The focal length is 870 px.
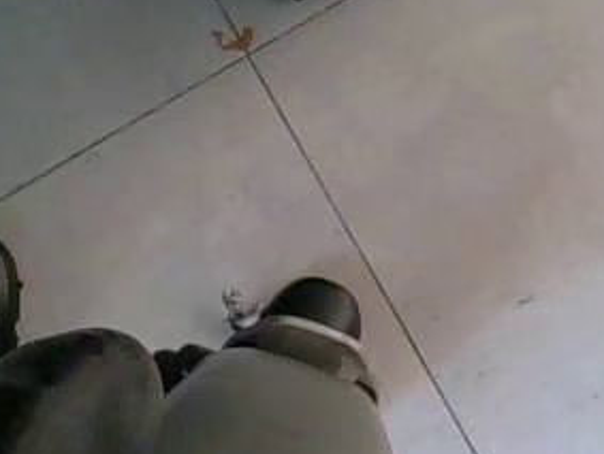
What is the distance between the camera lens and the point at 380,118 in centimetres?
61.3

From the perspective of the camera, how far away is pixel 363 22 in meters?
0.618

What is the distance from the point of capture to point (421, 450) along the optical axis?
611 millimetres

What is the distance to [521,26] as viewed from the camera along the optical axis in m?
0.611

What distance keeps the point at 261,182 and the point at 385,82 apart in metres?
0.113

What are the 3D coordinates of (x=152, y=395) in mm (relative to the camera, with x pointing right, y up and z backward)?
(-18, -21, -106)

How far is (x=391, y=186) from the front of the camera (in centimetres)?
61.5

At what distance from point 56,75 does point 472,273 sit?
330 mm

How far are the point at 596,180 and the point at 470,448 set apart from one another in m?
0.210

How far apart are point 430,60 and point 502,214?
11.9 cm

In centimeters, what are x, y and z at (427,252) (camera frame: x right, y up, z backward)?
(9.0, -1.9, -61.4)

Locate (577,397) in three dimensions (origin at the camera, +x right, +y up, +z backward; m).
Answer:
(0.195, -0.121, -0.602)

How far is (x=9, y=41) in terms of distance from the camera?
632 mm

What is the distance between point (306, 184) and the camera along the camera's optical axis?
62.1 centimetres

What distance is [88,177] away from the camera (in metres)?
0.634

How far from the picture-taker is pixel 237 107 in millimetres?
624

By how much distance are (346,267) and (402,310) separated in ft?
0.164

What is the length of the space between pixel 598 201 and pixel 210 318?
28.8 cm
